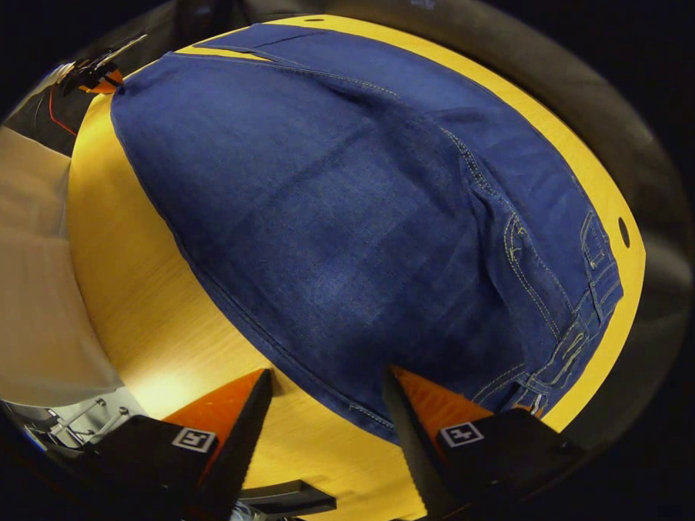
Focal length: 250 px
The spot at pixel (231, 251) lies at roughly 14.4 centimeters from the camera.
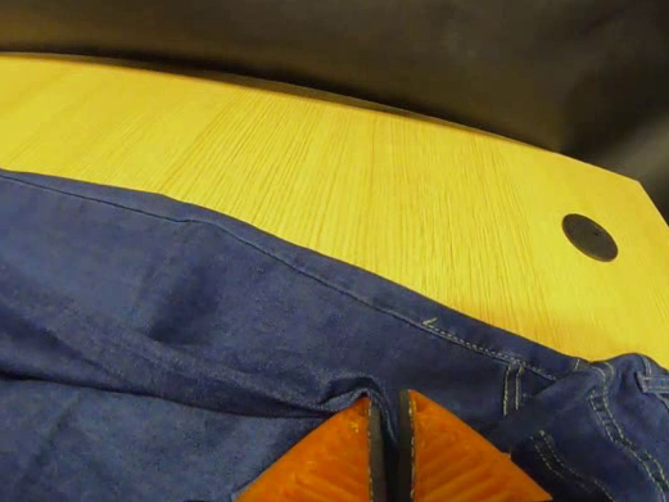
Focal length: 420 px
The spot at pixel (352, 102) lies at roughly 39.2 centimeters from the camera.
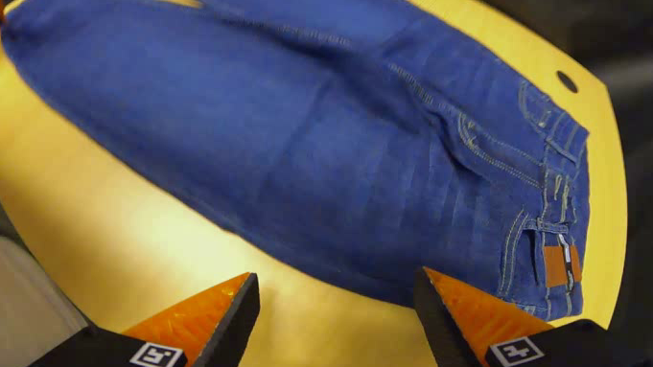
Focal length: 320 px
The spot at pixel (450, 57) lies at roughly 31.7 centimeters from the camera.
